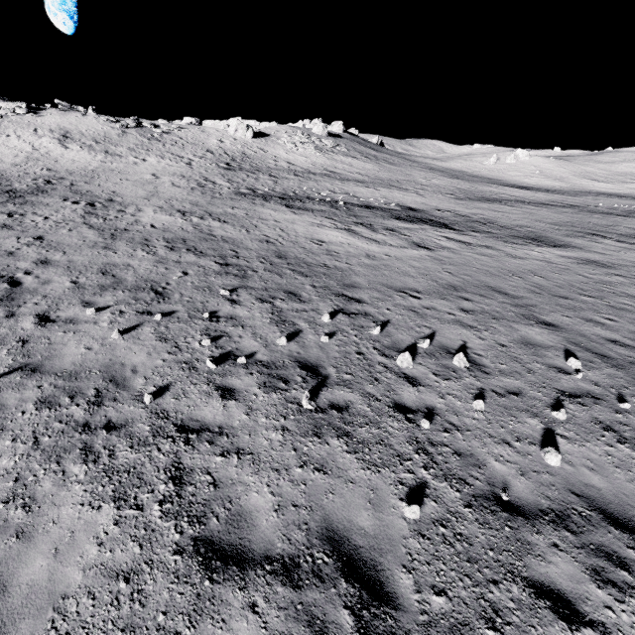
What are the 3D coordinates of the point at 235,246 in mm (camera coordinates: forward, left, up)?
(14719, 3795, 3289)

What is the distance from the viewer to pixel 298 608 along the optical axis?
3.62 metres

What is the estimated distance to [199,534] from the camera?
422 centimetres

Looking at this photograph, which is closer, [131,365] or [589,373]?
[131,365]

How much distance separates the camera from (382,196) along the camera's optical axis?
105 feet

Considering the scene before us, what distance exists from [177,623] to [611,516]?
6.17 meters

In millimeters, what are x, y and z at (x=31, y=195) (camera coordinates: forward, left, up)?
(19578, 17651, 7495)

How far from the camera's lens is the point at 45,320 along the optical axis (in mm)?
8352

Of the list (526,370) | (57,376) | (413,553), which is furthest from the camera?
(526,370)

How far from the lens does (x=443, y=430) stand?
6.10 metres

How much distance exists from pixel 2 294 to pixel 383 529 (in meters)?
11.9

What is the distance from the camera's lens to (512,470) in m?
5.42

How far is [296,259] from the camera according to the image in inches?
548

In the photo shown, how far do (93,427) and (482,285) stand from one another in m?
13.4

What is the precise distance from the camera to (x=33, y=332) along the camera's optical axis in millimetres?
7863

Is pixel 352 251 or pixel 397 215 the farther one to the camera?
pixel 397 215

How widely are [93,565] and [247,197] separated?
82.7 feet

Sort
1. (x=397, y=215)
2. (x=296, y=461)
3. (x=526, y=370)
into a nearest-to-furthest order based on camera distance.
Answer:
(x=296, y=461) < (x=526, y=370) < (x=397, y=215)

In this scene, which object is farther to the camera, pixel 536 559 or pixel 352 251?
pixel 352 251

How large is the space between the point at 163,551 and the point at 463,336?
846cm

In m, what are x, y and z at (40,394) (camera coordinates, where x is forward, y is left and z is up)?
(6.14, 5.36, -1.49)

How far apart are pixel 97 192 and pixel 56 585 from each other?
2491 cm

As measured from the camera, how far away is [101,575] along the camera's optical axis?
3762mm
